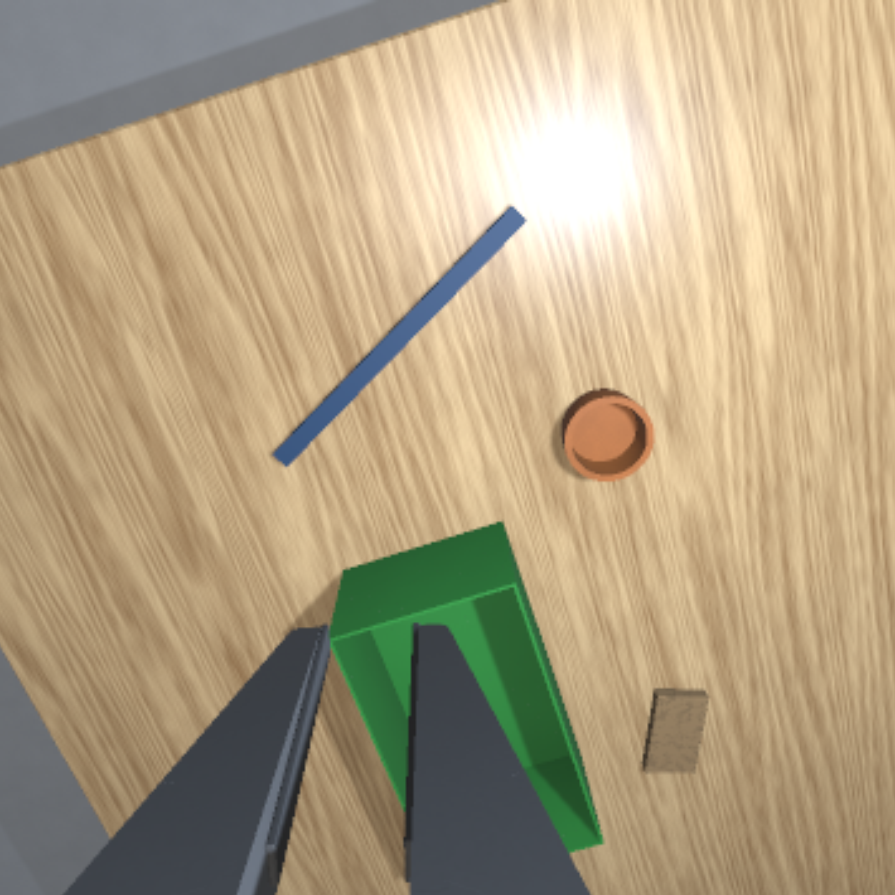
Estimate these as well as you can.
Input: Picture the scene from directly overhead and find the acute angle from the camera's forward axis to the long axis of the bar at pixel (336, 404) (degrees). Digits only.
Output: 48
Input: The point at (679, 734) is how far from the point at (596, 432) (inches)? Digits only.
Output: 9.1
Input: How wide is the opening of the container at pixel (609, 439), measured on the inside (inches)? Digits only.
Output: 1.7
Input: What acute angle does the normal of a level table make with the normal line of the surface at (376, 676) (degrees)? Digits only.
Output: 88
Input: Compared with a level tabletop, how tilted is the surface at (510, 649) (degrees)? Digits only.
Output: 0
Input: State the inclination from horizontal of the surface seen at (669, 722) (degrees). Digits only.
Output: 1
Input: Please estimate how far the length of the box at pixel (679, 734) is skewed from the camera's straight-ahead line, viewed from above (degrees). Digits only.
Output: 6
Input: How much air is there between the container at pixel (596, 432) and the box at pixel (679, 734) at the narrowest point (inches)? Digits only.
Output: 6.7
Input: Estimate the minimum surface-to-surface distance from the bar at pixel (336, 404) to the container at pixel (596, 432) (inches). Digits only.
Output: 3.8
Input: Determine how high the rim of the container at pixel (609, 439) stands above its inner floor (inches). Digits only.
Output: 0.8
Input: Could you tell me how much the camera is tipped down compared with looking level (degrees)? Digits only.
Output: 71
